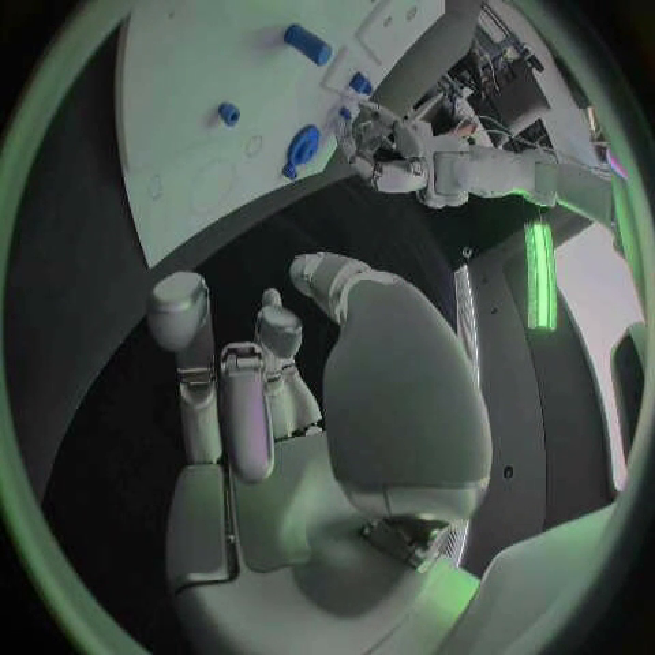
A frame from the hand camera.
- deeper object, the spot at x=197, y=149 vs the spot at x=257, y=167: the spot at x=257, y=167
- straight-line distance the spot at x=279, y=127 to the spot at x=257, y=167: 5.2 centimeters
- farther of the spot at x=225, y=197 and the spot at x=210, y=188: the spot at x=225, y=197
